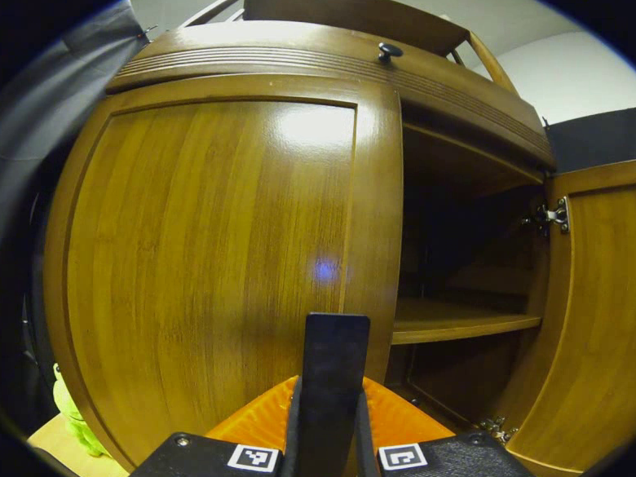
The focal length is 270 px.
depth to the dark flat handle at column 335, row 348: 11.9 cm.
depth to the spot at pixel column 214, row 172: 14.9 cm.
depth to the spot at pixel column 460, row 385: 36.2 cm.
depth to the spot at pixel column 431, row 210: 55.1 cm.
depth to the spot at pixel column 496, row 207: 35.6 cm.
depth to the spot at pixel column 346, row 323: 12.2 cm.
